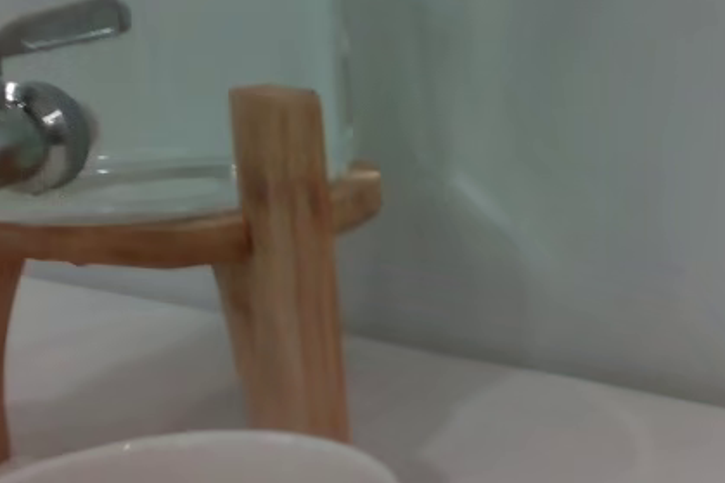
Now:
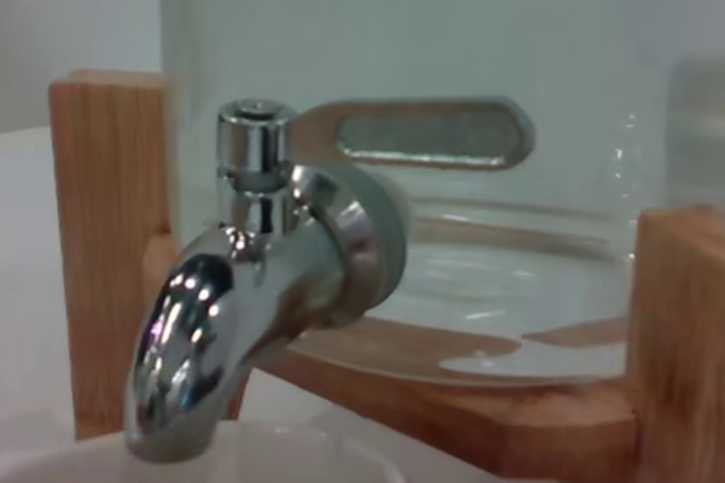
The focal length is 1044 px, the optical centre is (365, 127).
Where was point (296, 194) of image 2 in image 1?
[10, 97]
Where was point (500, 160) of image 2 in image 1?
[112, 29]
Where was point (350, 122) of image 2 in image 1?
[28, 28]
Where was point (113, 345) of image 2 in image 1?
out of view
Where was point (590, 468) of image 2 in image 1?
[221, 255]
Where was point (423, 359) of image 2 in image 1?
[112, 214]
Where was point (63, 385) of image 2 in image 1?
out of view
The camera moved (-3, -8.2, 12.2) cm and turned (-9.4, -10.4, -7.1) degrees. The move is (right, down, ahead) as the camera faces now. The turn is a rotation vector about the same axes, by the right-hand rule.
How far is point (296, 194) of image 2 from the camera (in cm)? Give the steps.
In image 1: (10, 97)
Lens distortion: small
Corrected for the turn = (10, 97) rotated by (9.4, 10.4, 7.1) degrees = (223, -103)
Disparity in y = -103 - 194 = -297 px
Pixels from centre = -103 - 127 = -230 px
Depth = (focal length * move down - pixels from centre * move ahead) / disparity = (1044 * (-8.2) - (-230) * 12.2) / (-297) = (-8560.8 - (-2806)) / (-297) = -5754.8 / (-297) = 19.4 cm
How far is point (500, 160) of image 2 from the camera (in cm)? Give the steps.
In image 1: (112, 29)
Lens distortion: small
Corrected for the turn = (112, 29) rotated by (9.4, 10.4, 7.1) degrees = (326, -163)
Disparity in y = -163 - 160 = -323 px
Pixels from centre = -163 - 127 = -290 px
Depth = (focal length * move down - pixels from centre * move ahead) / disparity = (1044 * (-8.2) - (-290) * 12.2) / (-323) = (-8560.8 - (-3538)) / (-323) = -5022.8 / (-323) = 15.6 cm
